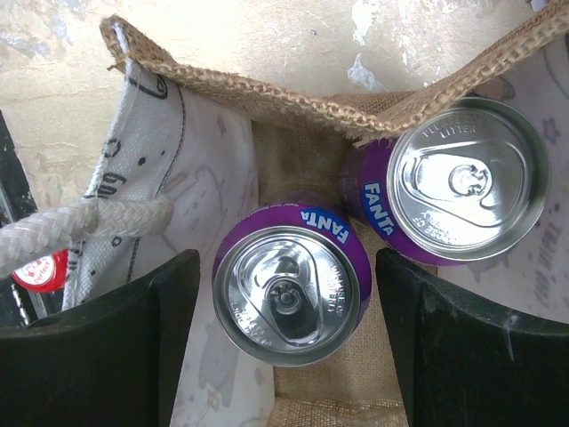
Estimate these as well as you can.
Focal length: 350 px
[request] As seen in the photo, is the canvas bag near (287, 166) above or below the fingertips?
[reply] above
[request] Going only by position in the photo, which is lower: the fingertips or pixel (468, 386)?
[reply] pixel (468, 386)
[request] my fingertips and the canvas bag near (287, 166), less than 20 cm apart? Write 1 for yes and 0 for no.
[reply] 1
